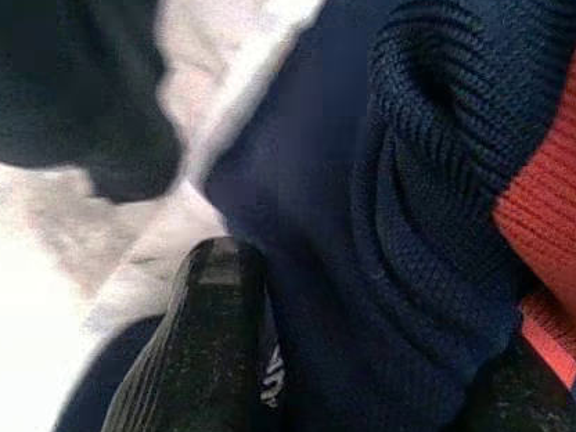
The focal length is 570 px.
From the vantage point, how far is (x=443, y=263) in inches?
2.28

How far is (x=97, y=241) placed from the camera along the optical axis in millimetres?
646

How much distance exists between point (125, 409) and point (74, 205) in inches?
25.16

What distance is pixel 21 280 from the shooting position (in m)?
0.64

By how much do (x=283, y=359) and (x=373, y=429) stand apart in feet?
0.05

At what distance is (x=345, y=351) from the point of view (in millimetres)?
64

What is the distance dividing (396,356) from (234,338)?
0.71 inches

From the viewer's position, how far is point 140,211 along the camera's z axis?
2.139ft

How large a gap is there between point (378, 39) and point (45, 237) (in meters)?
0.65

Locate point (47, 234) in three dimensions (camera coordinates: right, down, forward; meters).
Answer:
(-0.277, 0.022, 0.645)

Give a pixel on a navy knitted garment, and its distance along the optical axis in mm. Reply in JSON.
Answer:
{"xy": [445, 132], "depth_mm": 56}

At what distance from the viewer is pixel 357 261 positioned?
6.5 cm

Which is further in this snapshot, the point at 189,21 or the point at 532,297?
the point at 189,21

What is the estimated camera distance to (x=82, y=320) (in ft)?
2.07

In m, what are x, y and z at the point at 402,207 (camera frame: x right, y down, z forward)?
(0.012, -0.001, 0.060)

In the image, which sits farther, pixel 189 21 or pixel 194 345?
pixel 189 21

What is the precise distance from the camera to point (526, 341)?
63 mm

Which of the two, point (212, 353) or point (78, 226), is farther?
point (78, 226)
